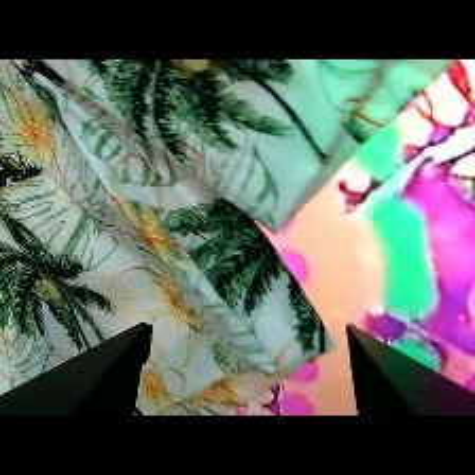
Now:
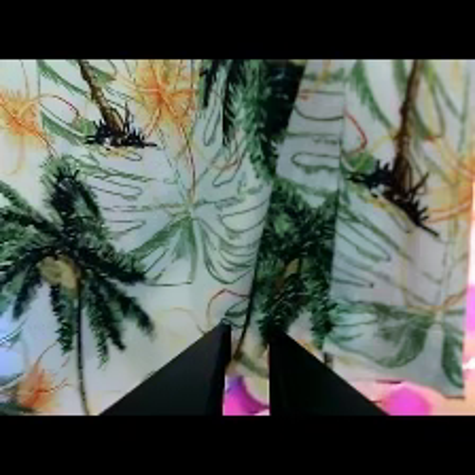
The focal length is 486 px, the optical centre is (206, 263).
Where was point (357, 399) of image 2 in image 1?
on the gripper
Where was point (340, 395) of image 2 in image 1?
on the gripper
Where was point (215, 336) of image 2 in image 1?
on the gripper
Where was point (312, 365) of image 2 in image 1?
on the gripper
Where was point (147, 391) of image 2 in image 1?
on the gripper
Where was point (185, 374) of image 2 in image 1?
on the gripper
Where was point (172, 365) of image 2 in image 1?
on the gripper
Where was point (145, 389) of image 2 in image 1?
on the gripper
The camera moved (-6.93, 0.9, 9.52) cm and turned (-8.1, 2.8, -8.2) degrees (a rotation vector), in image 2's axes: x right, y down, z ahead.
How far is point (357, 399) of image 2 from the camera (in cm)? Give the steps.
In image 1: it moves with the camera, so can't triangulate
Depth ≈ 11.0 cm
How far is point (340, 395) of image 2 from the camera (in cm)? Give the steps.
In image 1: it moves with the camera, so can't triangulate
Depth ≈ 11.2 cm
